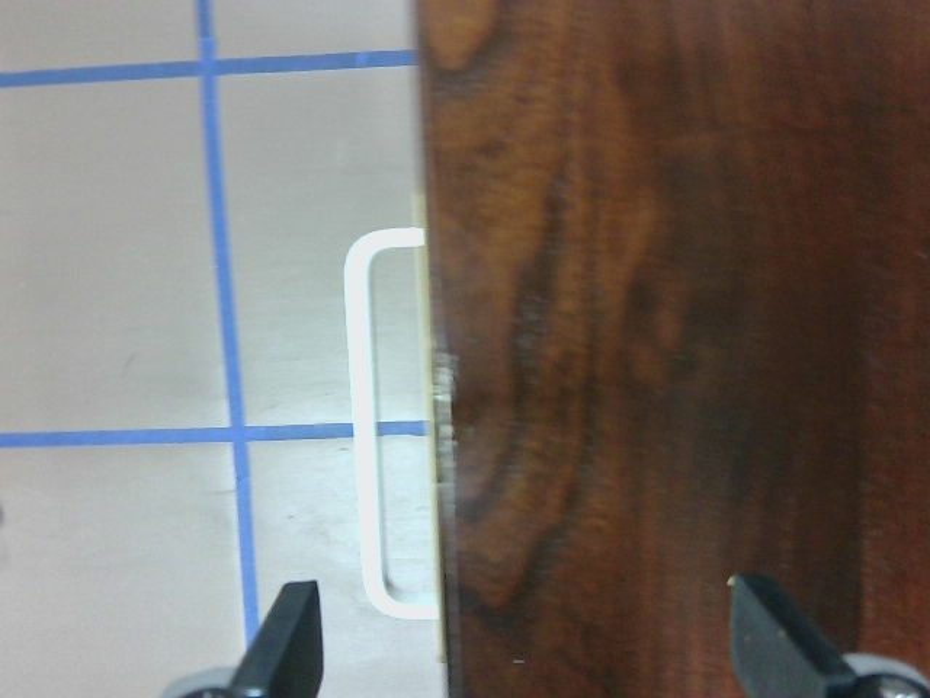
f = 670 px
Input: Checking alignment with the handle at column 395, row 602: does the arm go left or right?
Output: left
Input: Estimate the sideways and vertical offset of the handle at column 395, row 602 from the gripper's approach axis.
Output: 6.4 centimetres to the left, 14.7 centimetres down
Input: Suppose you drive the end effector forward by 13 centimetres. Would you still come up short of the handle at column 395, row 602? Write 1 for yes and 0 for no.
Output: 1
